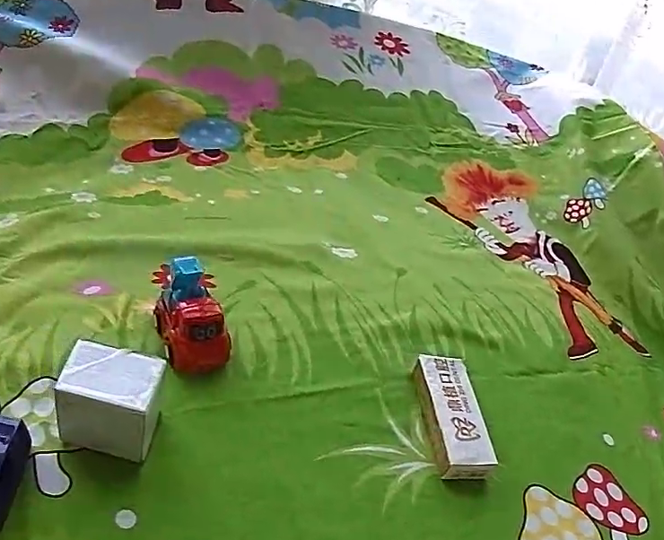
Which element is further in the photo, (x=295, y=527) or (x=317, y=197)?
(x=317, y=197)

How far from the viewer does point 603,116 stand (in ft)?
1.963

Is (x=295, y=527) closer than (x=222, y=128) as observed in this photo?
Yes

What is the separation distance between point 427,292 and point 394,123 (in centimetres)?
25.1

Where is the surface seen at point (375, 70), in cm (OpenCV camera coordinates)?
(4.8, -23.1, 60.5)

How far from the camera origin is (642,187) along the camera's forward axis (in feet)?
1.744

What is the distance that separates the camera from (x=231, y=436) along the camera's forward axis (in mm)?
267

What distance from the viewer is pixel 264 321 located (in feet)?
1.112

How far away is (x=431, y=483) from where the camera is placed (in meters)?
0.275

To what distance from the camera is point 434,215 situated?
1.665 ft

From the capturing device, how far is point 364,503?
0.836 feet

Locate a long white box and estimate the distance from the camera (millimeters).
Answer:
(458, 415), 297 millimeters

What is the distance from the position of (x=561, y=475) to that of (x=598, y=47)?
0.672 metres

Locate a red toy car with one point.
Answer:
(190, 330)

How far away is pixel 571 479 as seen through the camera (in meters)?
0.303

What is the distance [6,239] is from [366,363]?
261 millimetres

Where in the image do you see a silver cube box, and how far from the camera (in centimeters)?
(109,399), 21.8 centimeters

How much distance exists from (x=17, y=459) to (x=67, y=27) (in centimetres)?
44.2

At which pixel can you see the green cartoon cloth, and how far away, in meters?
[305, 518], 0.241 meters

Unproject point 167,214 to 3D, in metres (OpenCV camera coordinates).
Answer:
(-0.122, -0.045, 0.406)
